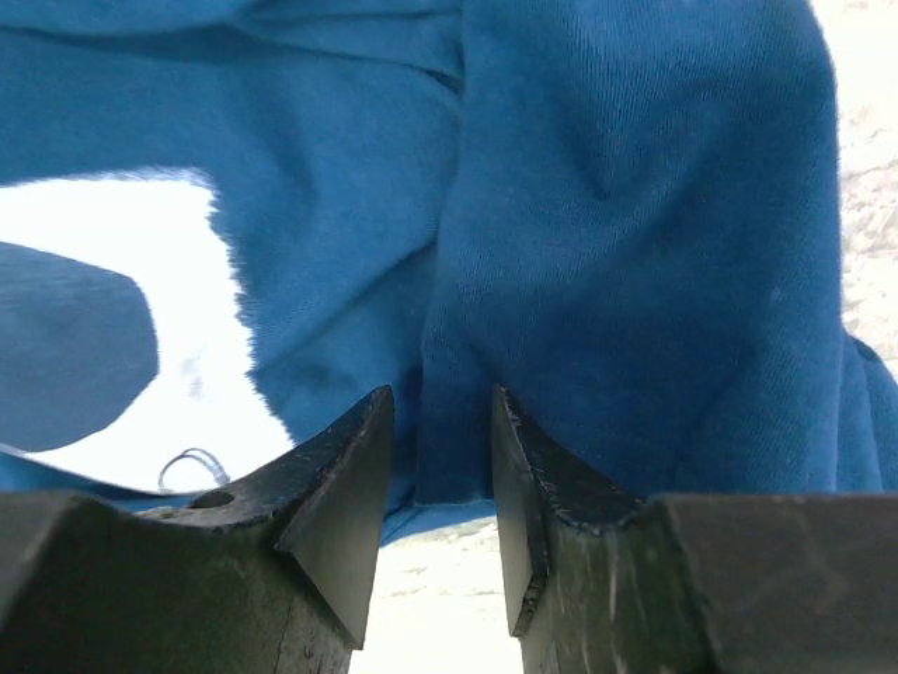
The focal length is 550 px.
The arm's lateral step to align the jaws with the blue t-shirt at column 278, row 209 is 4 centimetres to the left.
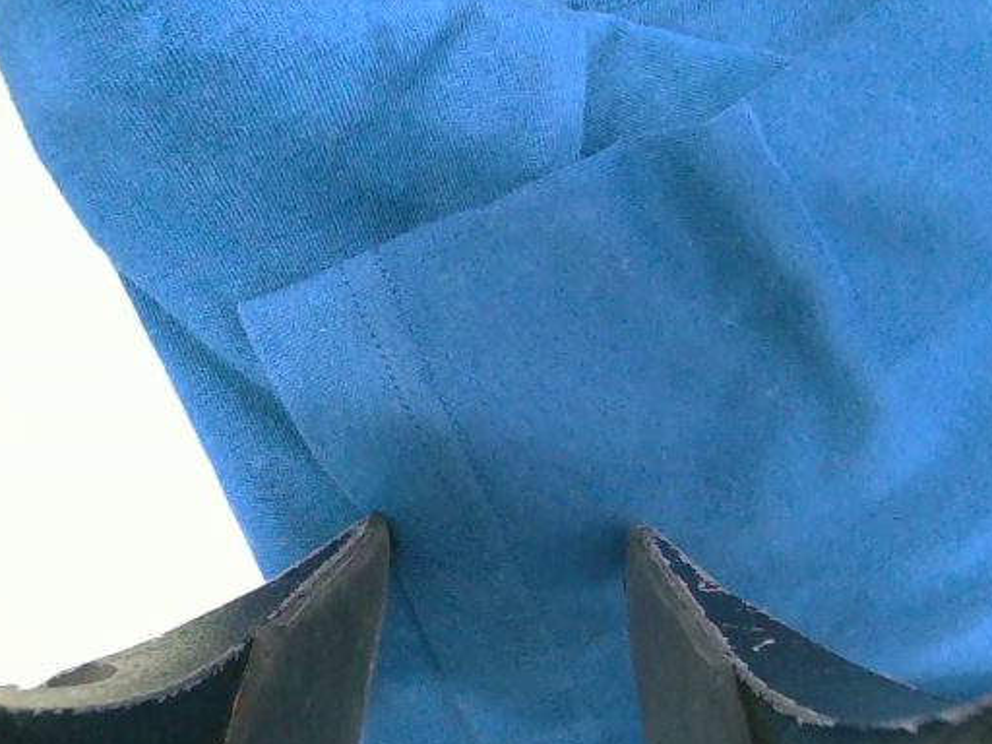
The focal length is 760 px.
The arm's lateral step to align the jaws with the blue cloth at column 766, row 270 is 5 centimetres to the right.
